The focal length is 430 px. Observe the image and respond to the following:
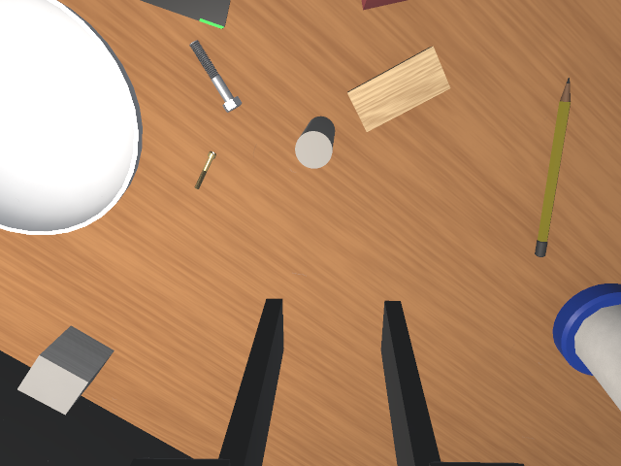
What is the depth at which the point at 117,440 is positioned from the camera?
0.702m

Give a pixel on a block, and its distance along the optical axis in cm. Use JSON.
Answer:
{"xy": [399, 88], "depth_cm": 31.6}

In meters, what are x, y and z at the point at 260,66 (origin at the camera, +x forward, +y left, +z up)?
(0.334, 0.037, 0.127)

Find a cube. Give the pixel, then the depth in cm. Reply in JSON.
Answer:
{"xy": [65, 370], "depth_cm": 39.1}

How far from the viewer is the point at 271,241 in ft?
1.262

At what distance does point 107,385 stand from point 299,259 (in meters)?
0.242

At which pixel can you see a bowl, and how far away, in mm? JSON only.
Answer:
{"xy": [29, 116], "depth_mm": 358}

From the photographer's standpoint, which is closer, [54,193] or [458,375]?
[54,193]

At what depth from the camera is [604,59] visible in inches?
12.30

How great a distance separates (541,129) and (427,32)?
12.0 centimetres

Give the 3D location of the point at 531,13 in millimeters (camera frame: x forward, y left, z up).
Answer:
(306, -162, 161)

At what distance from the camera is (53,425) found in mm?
661

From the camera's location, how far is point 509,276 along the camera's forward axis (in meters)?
0.380

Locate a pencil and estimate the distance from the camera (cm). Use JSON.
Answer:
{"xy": [553, 171], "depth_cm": 33.6}

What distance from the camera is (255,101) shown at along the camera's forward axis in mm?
344

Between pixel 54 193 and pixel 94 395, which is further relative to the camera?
pixel 94 395

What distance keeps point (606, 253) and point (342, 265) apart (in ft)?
0.772

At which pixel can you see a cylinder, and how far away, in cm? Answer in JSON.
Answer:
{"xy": [315, 143], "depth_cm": 26.2}

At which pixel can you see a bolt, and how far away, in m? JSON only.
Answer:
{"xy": [215, 78], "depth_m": 0.330}

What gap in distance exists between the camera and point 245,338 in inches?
16.62

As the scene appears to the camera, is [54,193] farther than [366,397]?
No

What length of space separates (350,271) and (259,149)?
0.133m

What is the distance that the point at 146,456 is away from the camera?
2.323ft
